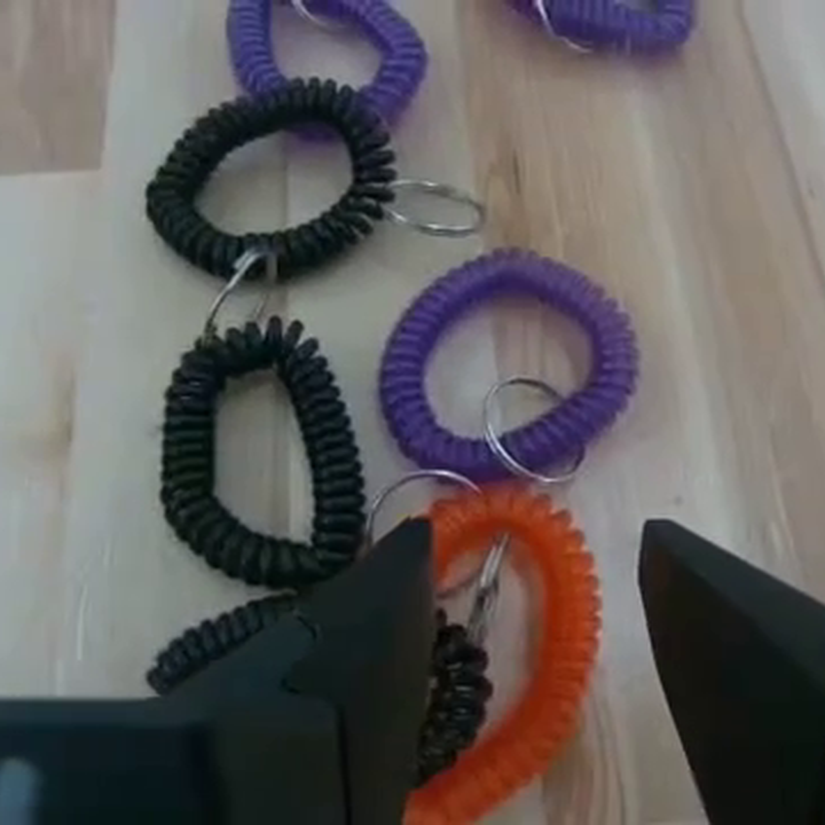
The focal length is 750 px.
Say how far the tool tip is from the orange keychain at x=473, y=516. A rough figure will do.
The gap is 3 cm.
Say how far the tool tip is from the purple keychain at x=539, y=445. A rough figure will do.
The gap is 4 cm.
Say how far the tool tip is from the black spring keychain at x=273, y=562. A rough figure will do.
The gap is 6 cm.
